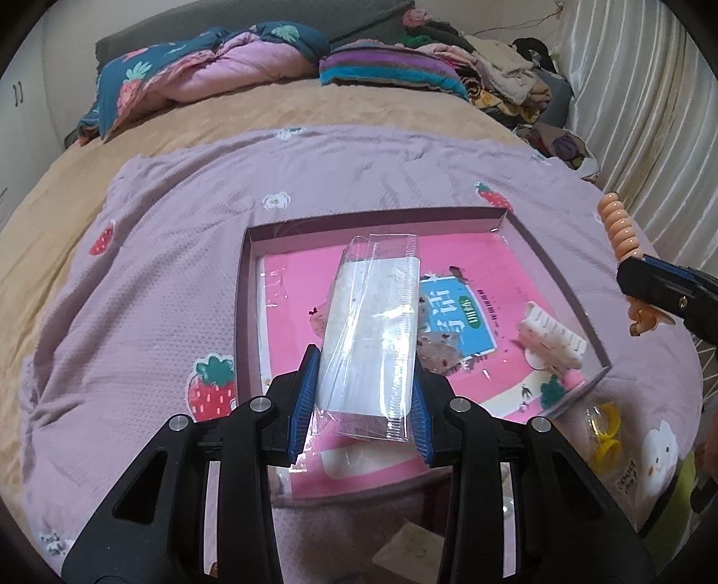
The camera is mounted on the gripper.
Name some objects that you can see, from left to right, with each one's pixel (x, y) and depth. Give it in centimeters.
pink box: [287, 270], 25.5 cm
striped pillow: [361, 62], 76.8 cm
white plastic clip: [546, 342], 18.8 cm

